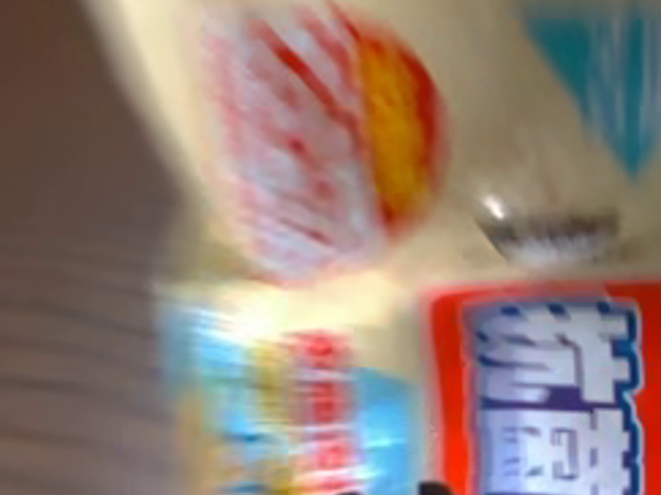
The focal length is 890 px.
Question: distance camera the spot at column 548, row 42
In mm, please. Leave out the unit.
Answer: 140

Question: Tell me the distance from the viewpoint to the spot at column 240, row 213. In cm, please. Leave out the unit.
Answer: 15.4

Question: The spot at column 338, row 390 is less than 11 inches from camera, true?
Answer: Yes

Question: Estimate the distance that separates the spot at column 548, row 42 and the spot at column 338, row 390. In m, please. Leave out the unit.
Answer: 0.069

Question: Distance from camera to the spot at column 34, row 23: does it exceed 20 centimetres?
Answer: No

